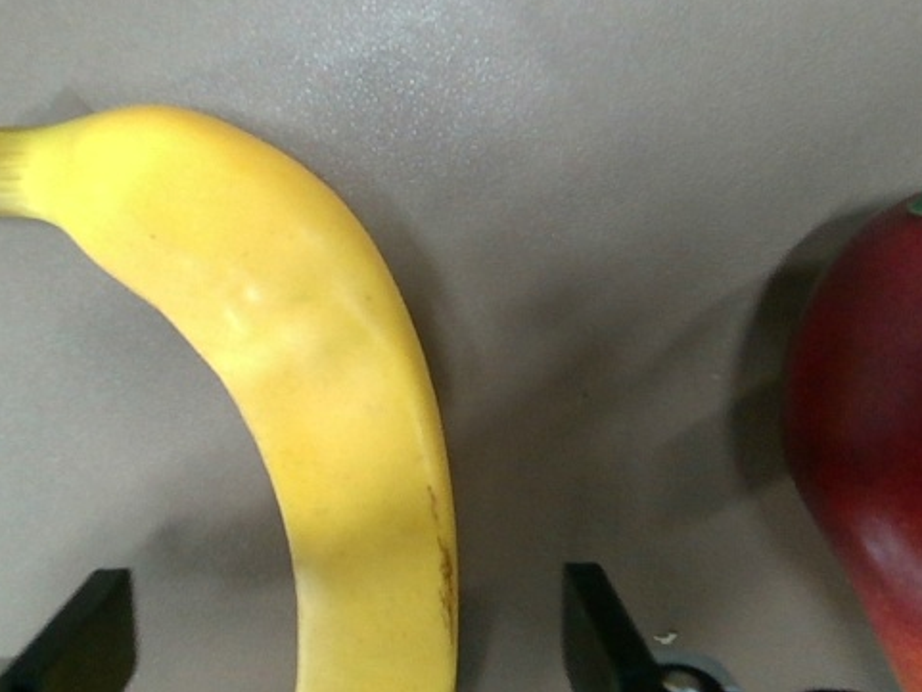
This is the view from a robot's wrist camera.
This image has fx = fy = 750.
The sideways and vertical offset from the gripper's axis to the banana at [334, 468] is 0.0 inches to the left and 1.4 inches up.
